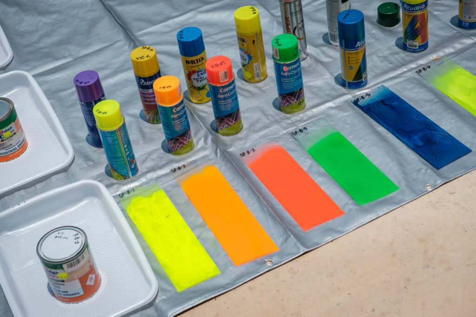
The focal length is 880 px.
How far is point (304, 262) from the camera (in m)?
1.791
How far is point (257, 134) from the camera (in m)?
2.048
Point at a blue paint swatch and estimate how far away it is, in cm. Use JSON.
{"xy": [412, 126], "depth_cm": 199.8}
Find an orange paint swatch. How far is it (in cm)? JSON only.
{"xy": [226, 215], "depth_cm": 188.2}
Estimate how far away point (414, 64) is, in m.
2.153
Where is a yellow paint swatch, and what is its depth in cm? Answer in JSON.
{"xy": [172, 240], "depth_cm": 185.1}
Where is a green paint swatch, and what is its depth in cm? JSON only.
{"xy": [344, 162], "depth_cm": 195.1}
